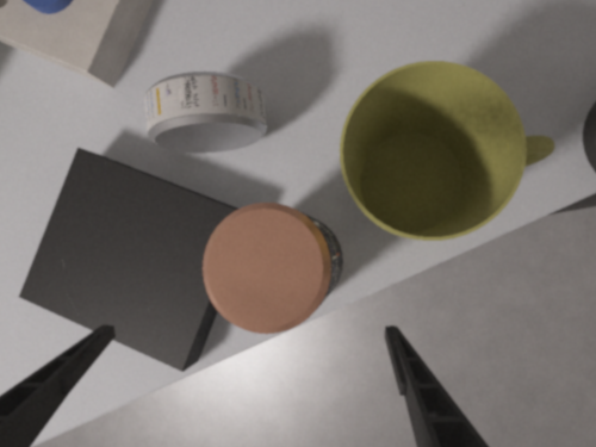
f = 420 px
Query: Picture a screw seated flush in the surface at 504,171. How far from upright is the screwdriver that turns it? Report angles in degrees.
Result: 88 deg
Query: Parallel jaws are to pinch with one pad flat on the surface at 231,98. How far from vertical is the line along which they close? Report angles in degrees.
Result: 44 deg
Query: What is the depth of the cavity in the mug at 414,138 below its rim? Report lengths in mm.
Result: 113 mm
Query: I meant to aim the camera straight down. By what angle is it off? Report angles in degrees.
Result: 10 deg
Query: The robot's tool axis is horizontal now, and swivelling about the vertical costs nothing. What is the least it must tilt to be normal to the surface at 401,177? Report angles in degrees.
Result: 90 deg
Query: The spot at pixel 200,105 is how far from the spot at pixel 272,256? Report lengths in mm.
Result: 114 mm
